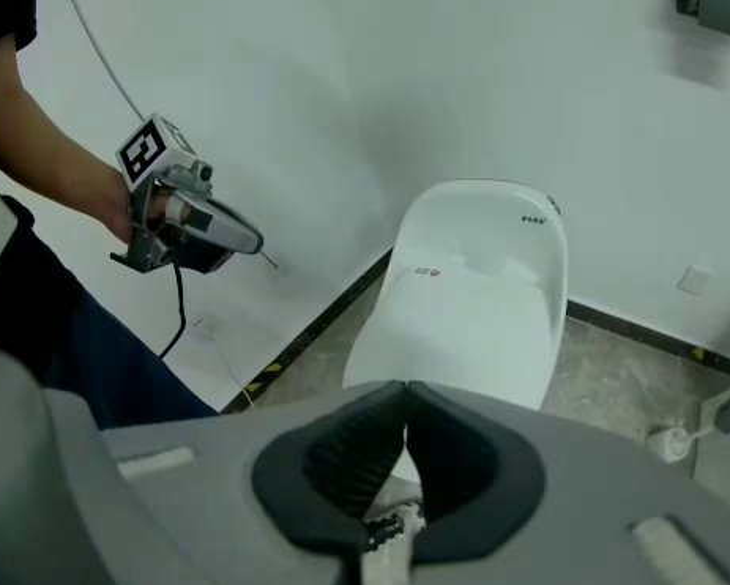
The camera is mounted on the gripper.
> By what amount is the spot at pixel <338, 344> deeper than the spot at pixel <399, 237>?
Options: 0.521 metres | 0.284 metres
0.521 metres
> please estimate depth for the spot at pixel <273, 287>
Options: 0.210 metres | 0.099 metres | 0.446 metres | 0.948 metres
0.948 metres
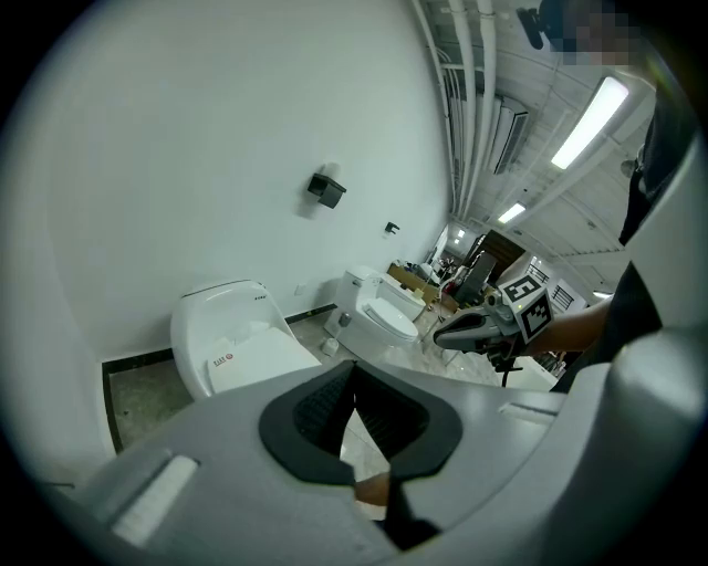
> please estimate depth for the spot at pixel <326, 353>
Options: 4.606 metres | 1.245 metres | 2.395 metres
1.245 metres
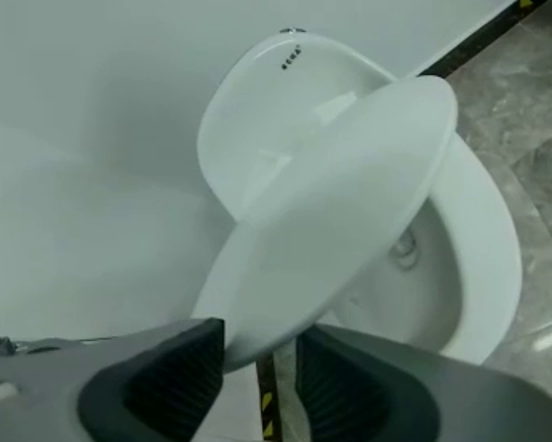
> please estimate depth for the spot at pixel <237, 2>
Options: 0.460 metres | 0.926 metres | 0.228 metres
0.460 metres
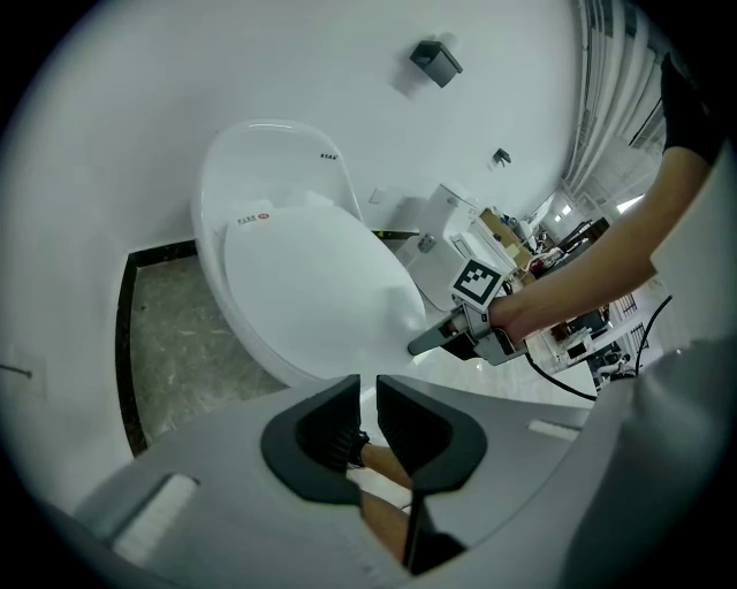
> please estimate depth for the spot at pixel <481, 215>
Options: 0.963 metres | 1.873 metres
1.873 metres
